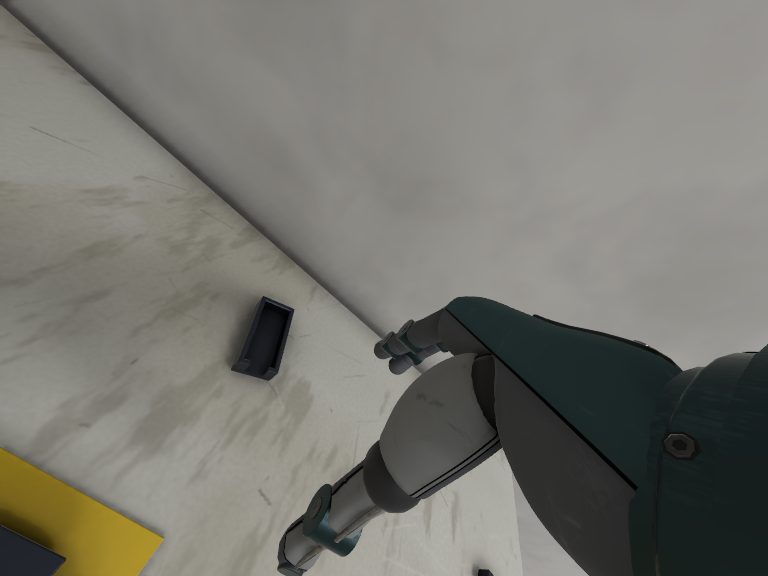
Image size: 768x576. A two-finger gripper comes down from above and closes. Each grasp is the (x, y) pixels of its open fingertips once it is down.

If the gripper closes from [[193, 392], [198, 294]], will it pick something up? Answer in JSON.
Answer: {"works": false, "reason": "misses"}

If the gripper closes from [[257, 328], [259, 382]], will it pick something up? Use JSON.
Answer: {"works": false, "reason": "finger_hits_object"}

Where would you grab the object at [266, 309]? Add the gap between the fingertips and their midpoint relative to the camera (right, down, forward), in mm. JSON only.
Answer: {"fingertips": [[233, 329], [290, 349]], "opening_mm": 58, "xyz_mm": [-121, 52, 274]}

